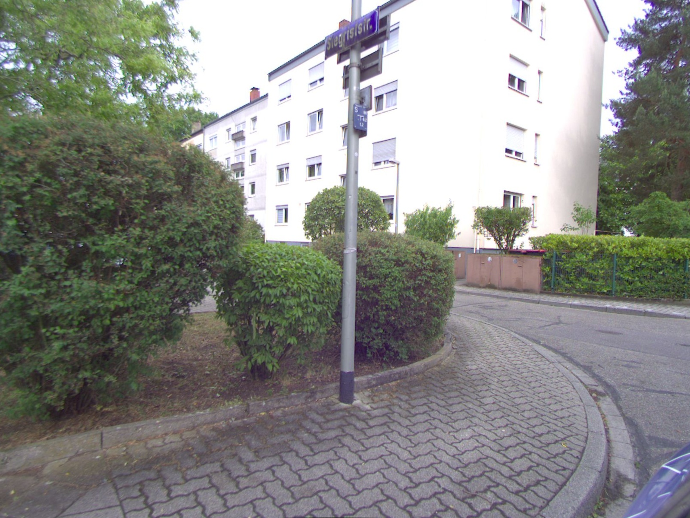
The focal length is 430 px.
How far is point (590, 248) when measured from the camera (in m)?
12.5

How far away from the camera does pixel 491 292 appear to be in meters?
13.1

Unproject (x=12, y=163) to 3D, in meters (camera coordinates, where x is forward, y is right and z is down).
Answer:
(2.19, -1.75, -0.48)

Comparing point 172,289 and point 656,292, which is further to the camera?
point 656,292

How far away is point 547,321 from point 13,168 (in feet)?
28.8

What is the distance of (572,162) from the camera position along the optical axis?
72.5ft

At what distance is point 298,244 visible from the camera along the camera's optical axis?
430 centimetres

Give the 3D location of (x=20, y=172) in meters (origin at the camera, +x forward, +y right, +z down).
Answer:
(2.18, -1.70, -0.43)

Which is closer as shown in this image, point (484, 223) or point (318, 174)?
point (484, 223)

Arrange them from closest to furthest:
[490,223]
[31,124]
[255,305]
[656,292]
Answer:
[31,124] < [255,305] < [656,292] < [490,223]

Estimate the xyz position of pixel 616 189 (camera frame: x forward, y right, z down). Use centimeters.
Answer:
(4094, 2549, -632)

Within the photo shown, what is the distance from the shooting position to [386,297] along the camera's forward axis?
4391 millimetres

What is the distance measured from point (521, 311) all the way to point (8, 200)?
9530mm

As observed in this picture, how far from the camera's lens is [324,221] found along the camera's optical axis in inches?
338

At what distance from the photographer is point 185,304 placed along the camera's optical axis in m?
3.08

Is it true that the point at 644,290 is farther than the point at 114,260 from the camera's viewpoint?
Yes

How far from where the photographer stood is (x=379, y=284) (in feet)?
14.7

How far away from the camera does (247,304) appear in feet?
12.4

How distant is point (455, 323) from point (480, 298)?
4706 millimetres

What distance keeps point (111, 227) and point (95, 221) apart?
225 millimetres

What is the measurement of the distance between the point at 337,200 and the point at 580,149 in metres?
19.1

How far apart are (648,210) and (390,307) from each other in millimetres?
16062

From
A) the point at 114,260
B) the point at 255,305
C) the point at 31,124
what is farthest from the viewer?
the point at 255,305
